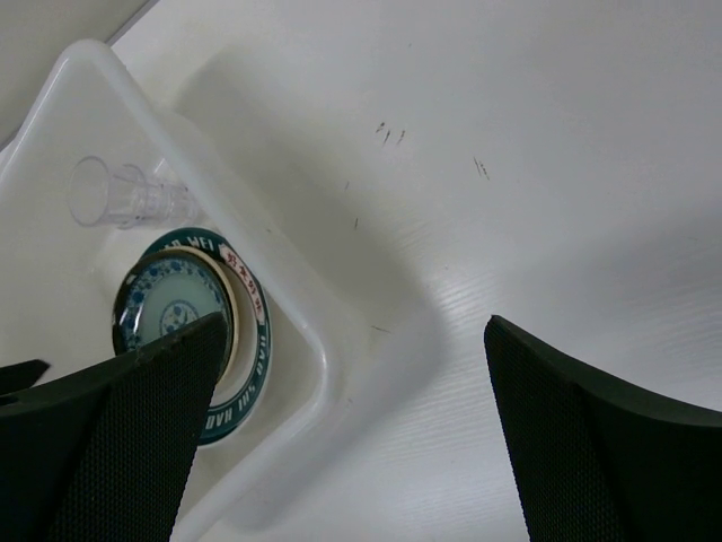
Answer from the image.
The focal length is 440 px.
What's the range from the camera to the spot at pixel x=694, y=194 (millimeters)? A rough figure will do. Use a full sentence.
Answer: The spot at pixel x=694, y=194 is at a depth of 293 mm.
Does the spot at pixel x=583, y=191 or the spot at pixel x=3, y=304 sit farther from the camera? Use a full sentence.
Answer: Ranking the spot at pixel x=583, y=191 and the spot at pixel x=3, y=304 by depth, the farther comes out as the spot at pixel x=3, y=304.
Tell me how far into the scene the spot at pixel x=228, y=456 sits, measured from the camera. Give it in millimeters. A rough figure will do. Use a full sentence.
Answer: In camera coordinates, the spot at pixel x=228, y=456 has a depth of 436 mm.
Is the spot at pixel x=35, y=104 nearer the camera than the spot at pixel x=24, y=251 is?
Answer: Yes
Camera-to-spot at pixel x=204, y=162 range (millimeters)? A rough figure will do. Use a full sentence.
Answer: Seen from the camera, the spot at pixel x=204, y=162 lies at a depth of 464 mm.
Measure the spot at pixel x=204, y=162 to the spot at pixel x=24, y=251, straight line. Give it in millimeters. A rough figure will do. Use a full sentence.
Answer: The spot at pixel x=204, y=162 and the spot at pixel x=24, y=251 are 237 mm apart.
